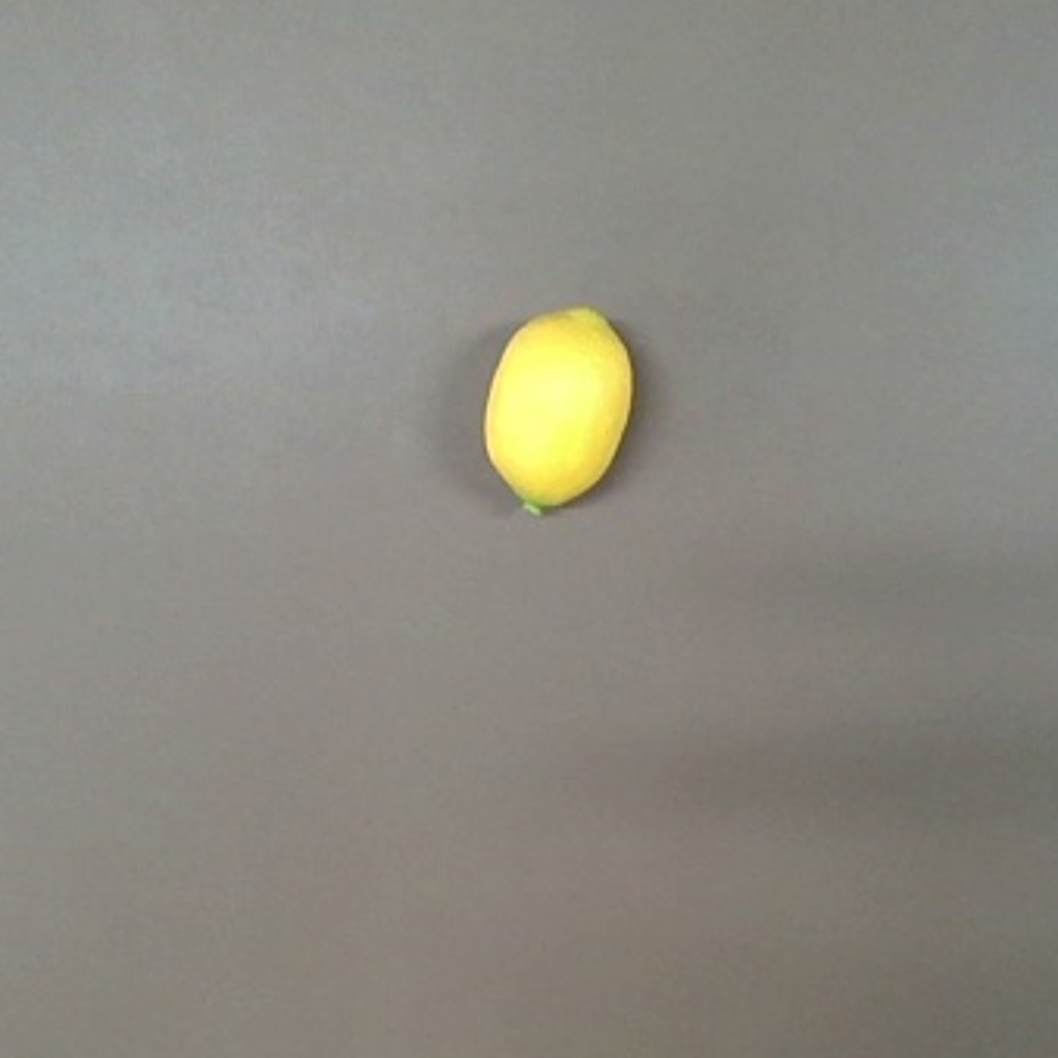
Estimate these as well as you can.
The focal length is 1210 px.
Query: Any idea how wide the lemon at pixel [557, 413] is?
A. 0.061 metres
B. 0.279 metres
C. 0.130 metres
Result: A
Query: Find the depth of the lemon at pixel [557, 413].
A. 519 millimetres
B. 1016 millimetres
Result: A
